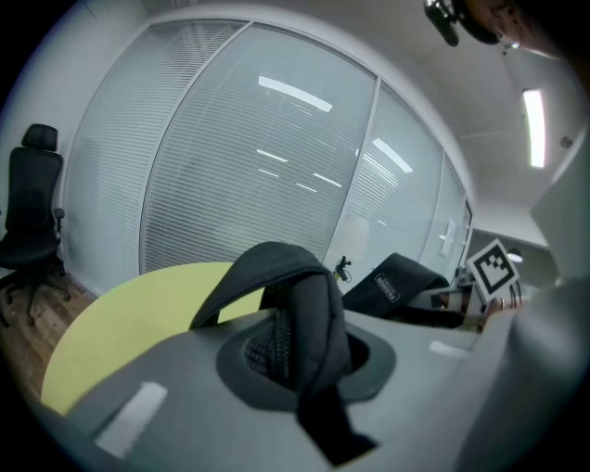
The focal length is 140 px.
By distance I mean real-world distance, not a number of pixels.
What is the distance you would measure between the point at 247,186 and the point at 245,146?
8.34 inches

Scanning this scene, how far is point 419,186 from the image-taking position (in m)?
0.97

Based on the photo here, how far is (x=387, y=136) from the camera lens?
79.3 cm

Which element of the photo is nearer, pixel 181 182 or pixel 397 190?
pixel 181 182

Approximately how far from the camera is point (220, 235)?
66.5 cm

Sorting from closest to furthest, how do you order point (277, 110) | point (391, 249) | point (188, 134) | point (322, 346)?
point (322, 346), point (188, 134), point (277, 110), point (391, 249)

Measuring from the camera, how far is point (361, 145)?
75.8cm

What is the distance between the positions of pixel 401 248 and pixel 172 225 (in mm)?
1612

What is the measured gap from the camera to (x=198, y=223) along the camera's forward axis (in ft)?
2.05

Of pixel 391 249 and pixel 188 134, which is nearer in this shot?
pixel 188 134

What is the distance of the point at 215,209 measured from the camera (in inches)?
25.02

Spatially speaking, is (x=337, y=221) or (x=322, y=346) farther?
(x=337, y=221)

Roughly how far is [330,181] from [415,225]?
94.8 cm

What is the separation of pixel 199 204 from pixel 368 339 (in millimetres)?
781

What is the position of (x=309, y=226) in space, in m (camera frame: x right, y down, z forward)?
(0.080, -0.052, 0.776)

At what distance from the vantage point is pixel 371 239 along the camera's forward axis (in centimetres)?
91.1

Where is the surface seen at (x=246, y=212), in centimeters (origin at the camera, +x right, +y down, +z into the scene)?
(-24.5, -11.7, 67.9)

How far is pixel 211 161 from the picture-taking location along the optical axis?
58.5 centimetres

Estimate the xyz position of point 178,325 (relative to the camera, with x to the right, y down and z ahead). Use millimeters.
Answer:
(-267, 204, 234)

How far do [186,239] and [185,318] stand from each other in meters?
0.50

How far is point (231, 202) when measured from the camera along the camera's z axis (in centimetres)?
65.1

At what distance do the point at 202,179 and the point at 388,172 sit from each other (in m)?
1.17

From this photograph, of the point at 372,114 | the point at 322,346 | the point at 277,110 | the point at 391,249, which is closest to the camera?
the point at 322,346
